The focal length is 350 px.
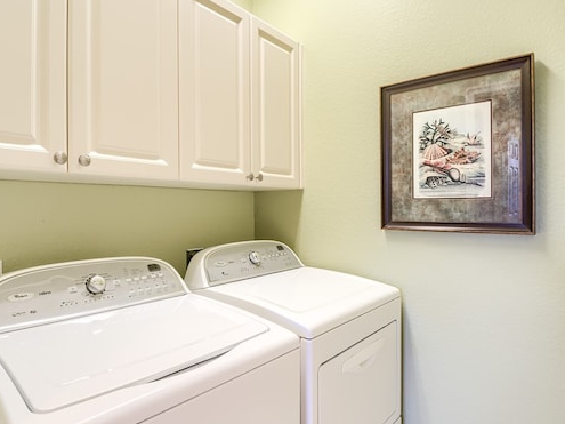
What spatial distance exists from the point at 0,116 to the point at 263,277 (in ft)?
3.68

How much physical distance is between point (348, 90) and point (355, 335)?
112 centimetres

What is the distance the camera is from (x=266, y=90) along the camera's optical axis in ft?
5.35

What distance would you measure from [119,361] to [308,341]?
0.51 m

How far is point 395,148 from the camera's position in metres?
1.54

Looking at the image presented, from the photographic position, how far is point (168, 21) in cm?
121

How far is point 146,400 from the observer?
64 centimetres

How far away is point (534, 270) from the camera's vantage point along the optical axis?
128cm

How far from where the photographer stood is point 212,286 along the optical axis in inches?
55.4

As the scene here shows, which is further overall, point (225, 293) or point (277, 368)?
point (225, 293)

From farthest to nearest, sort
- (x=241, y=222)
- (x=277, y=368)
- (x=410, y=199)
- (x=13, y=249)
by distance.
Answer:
(x=241, y=222) → (x=410, y=199) → (x=13, y=249) → (x=277, y=368)

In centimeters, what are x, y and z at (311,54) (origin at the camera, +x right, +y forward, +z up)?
(14, 182, 81)

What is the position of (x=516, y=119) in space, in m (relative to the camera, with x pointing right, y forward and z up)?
(0.81, 1.27, 0.32)

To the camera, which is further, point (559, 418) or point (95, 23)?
point (559, 418)

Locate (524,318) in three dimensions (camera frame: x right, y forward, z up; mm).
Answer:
(869, 1310, -384)

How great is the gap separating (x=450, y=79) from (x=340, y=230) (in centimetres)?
78

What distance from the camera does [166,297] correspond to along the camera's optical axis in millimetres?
1256

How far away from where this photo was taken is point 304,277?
63.3 inches

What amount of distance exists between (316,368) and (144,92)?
103 cm

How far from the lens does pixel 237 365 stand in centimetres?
81

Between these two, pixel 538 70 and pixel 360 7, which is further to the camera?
pixel 360 7

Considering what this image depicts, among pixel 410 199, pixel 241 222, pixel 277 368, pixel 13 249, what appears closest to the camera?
pixel 277 368

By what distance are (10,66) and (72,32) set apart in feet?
0.66
